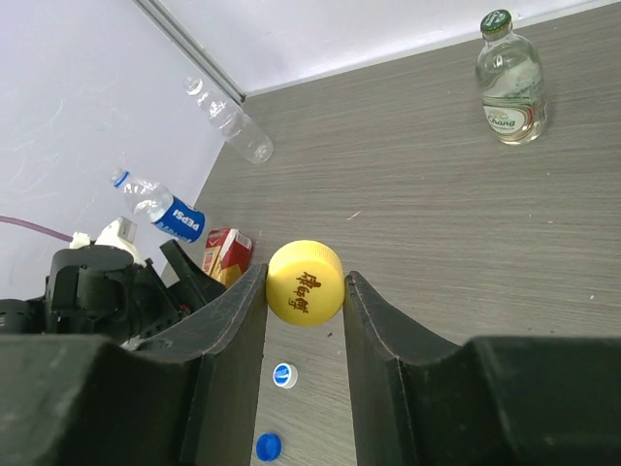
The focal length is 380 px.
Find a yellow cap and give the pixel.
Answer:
[305, 280]

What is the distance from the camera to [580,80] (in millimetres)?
470

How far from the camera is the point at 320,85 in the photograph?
31.05 inches

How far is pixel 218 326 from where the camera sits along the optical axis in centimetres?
8.8

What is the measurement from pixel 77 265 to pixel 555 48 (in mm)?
640

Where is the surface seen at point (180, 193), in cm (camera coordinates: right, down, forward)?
(-30.7, -9.1, 88.9)

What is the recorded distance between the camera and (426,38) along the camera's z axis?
2.230ft

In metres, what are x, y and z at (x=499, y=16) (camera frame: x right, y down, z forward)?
(0.181, -0.210, 0.364)

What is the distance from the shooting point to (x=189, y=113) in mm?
896

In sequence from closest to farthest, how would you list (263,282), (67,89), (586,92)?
1. (263,282)
2. (586,92)
3. (67,89)

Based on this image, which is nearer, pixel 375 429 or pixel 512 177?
pixel 375 429

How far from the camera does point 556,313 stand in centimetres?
37.0

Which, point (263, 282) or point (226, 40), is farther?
point (226, 40)

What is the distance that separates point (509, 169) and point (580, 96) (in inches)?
4.82

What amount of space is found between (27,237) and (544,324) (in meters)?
0.789

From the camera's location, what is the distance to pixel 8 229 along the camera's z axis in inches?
25.14

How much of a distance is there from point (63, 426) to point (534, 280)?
44.4cm

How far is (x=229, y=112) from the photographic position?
26.69 inches
